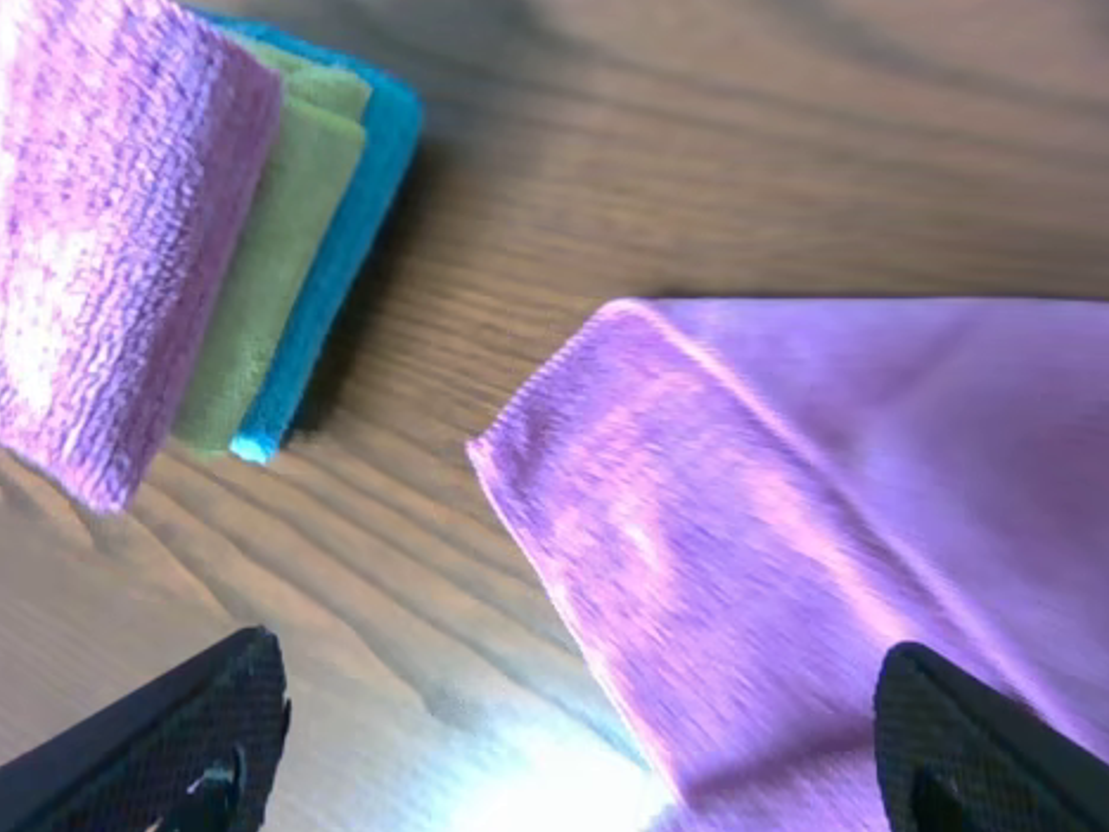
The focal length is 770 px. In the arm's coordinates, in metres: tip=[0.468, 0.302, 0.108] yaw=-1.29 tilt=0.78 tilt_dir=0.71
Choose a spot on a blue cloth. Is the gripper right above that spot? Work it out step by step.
Blue cloth: at (389, 122)
Where the gripper would land: (747, 663)
Error right in the image ≈ -0.102 m
Error up in the image ≈ 0.168 m
Image right, in the arm's axes = (cos(yaw), sin(yaw)) = (cos(-1.29), sin(-1.29)) = (0.277, -0.961)
Image up, in the arm's axes = (-sin(yaw), cos(yaw)) = (0.961, 0.277)
Move = error right * image right + error up * image up = -0.102 * (0.277, -0.961) + 0.168 * (0.961, 0.277) = (0.133, 0.145) m
Target = tip + move = (0.468, 0.302) + (0.133, 0.145) = (0.601, 0.447) m
Distance to move = sqrt(0.133^2 + 0.145^2) = 0.197 m
Lined up (within 0.02 m)? 0.197 >= 0.02, so no
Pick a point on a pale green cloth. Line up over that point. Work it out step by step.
Pale green cloth: at (316, 150)
Where the gripper would land: (747, 663)
Error right in the image ≈ -0.102 m
Error up in the image ≈ 0.138 m
Image right, in the arm's axes = (cos(yaw), sin(yaw)) = (cos(-1.29), sin(-1.29)) = (0.277, -0.961)
Image up, in the arm's axes = (-sin(yaw), cos(yaw)) = (0.961, 0.277)
Move = error right * image right + error up * image up = -0.102 * (0.277, -0.961) + 0.138 * (0.961, 0.277) = (0.104, 0.136) m
Target = tip + move = (0.468, 0.302) + (0.104, 0.136) = (0.572, 0.438) m
Distance to move = sqrt(0.104^2 + 0.136^2) = 0.171 m
Lined up before the move (within 0.02 m)? 0.171 >= 0.02, so no
